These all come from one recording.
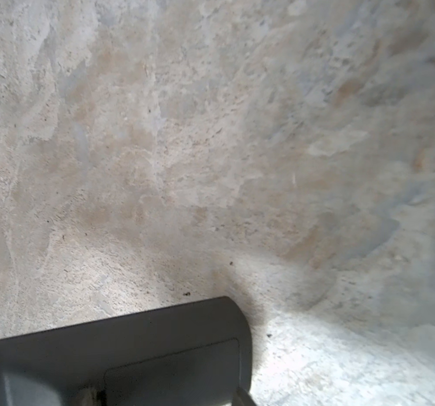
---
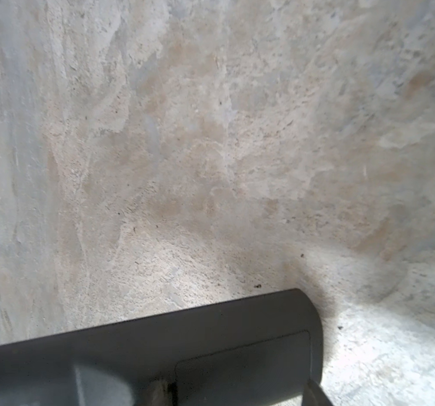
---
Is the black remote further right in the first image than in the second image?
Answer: no
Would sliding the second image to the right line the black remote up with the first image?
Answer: no
